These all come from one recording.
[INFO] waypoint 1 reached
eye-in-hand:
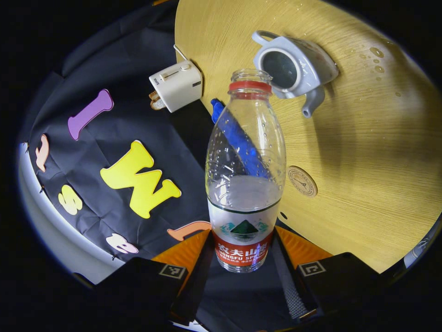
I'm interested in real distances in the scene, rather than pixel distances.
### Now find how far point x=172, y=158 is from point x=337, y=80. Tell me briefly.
0.631 m

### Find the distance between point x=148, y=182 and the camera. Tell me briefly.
About 0.623 m.

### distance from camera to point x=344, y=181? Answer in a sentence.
The camera is 0.174 m from point x=344, y=181.

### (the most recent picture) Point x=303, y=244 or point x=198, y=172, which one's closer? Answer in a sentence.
Pretty sure it's point x=303, y=244.

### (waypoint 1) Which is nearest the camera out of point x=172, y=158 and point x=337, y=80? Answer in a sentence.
That would be point x=337, y=80.

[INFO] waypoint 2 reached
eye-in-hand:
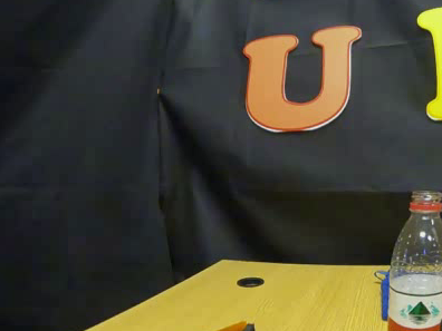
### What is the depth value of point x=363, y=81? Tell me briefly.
Somewhere near 0.676 m.

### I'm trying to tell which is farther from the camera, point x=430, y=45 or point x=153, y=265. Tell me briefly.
Probably point x=153, y=265.

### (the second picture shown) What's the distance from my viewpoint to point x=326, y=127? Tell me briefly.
0.712 m or so.

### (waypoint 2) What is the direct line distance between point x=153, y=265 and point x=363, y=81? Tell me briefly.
approx 0.726 m

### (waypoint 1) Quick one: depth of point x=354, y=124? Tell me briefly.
Estimated at 0.109 m.

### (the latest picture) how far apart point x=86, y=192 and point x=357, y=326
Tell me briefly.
Straight line: 0.687 m.

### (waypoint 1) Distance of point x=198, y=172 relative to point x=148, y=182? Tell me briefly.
Just about 0.248 m.

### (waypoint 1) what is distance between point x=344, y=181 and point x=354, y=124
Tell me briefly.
Straight line: 0.116 m.

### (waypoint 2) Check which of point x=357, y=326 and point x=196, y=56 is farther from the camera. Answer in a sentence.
It would be point x=196, y=56.

